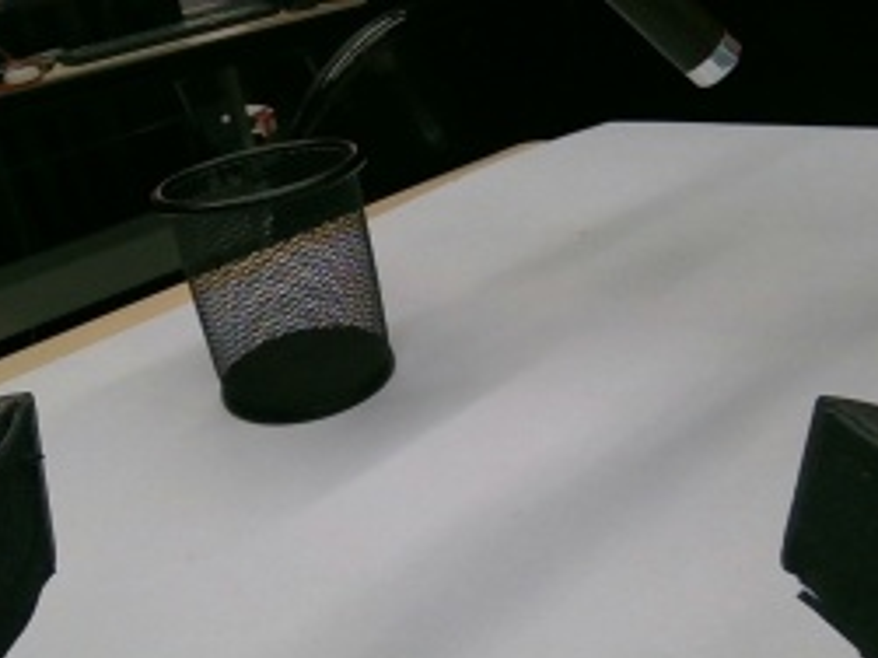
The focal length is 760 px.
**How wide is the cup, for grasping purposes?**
3 inches.

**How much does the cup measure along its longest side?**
5 inches.

